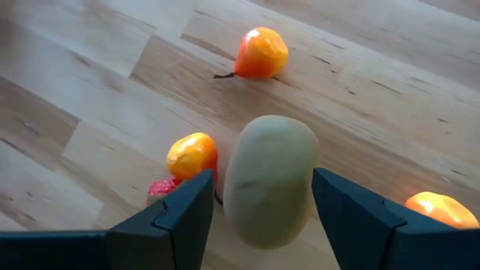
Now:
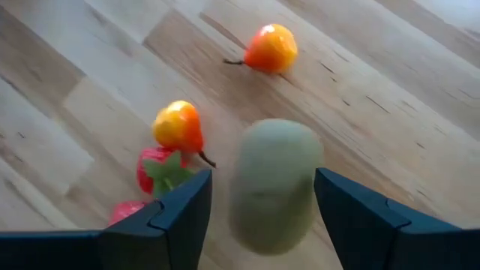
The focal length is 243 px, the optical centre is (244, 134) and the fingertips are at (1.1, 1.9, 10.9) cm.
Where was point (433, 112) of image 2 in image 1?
[449, 82]
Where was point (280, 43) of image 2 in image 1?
[268, 45]
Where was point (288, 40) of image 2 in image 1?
[275, 40]
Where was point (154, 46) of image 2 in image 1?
[141, 77]
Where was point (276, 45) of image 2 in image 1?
[264, 48]
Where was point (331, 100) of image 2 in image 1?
[333, 93]
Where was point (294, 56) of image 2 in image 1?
[285, 56]
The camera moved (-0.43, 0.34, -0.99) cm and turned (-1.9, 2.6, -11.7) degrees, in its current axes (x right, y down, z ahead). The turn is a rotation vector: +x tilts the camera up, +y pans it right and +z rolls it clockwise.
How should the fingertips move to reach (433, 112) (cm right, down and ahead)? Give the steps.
Same point in image 1: (449, 82)
Lens distortion: small
Corrected for the turn = (449, 82) rotated by (1.9, -2.6, 11.7) degrees = (439, 116)
Shift in x = 439 - 433 = 6 px, too small to triangulate
Depth by eye ≈ 16.8 cm
Right of the camera = (x - centre x) * depth / focal length = (433 - 244) * 16.8 / 243 = 13.1 cm
Down from the camera = (y - centre y) * depth / focal length = (112 - 134) * 16.8 / 243 = -1.5 cm
From the fingertips = (right, down, depth) - fingertips = (13.1, -1.5, 16.8) - (1.1, 1.9, 10.9) = (12.0, -3.4, 5.9) cm
Would closing now pinch that exact spot? no
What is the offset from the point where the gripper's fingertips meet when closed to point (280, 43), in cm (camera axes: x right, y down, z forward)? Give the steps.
Same point in image 1: (268, 45)
Lens distortion: small
Corrected for the turn = (268, 45) rotated by (1.9, -2.6, 11.7) degrees = (276, 42)
Shift in x = 276 - 280 = -4 px, too small to triangulate
Depth by eye ≈ 15.1 cm
Right of the camera = (x - centre x) * depth / focal length = (280 - 244) * 15.1 / 243 = 2.2 cm
Down from the camera = (y - centre y) * depth / focal length = (43 - 134) * 15.1 / 243 = -5.7 cm
From the fingertips = (right, down, depth) - fingertips = (2.2, -5.7, 15.1) - (1.1, 1.9, 10.9) = (1.1, -7.6, 4.2) cm
Would closing now pinch that exact spot? no
